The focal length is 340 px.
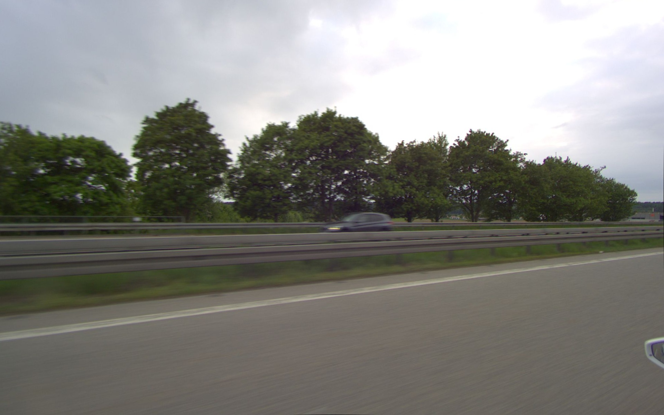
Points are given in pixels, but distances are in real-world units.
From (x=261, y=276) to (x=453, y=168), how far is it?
38.0 meters

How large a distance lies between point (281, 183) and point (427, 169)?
16.6 m

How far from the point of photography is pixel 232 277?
22.2ft

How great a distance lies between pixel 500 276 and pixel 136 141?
26341 millimetres

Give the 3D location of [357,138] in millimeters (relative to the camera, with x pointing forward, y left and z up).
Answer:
(29330, -1962, 5904)

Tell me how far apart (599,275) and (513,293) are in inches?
151

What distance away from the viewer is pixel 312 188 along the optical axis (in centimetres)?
3379

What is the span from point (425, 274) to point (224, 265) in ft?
15.4

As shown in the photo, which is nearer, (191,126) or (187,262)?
(187,262)

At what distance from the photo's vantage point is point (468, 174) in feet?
131

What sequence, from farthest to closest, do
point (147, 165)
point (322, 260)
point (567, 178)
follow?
point (567, 178) → point (147, 165) → point (322, 260)

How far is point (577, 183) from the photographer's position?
1928 inches

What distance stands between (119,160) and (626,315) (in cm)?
4085

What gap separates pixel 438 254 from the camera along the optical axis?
10.4m

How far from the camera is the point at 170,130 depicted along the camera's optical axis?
2442cm

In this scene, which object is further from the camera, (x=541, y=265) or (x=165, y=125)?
(x=165, y=125)

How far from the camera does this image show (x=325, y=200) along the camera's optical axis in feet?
106

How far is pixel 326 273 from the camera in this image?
7.74 meters

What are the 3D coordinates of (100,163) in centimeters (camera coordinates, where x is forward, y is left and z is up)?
(3302, 2272, 430)

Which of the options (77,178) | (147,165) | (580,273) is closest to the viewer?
(580,273)

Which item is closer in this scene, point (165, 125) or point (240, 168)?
point (165, 125)

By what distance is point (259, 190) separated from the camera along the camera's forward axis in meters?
27.9

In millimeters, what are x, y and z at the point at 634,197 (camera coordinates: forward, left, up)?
(60951, -53613, 2197)
